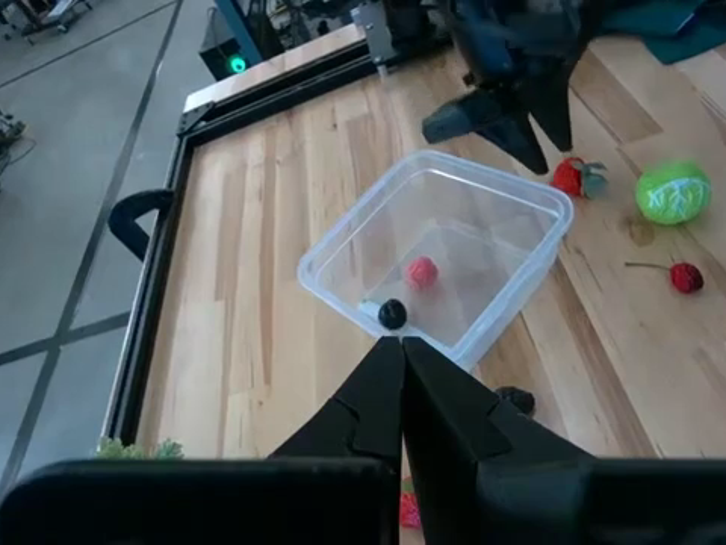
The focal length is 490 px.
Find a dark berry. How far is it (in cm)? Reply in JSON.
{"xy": [392, 315], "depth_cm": 40.0}
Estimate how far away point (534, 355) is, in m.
0.357
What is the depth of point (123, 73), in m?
3.669
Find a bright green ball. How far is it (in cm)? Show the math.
Position in the image: (673, 191)
Edge pixels: (664, 164), (683, 221)
Size in the image = √((683 − 664)² + (221 − 164)²) = 60 px
Real size ≈ 4.5 cm
Depth = focal length × real size / size in the image = 490 × 4.5 / 60 = 36.8 cm
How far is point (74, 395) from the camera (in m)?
1.801
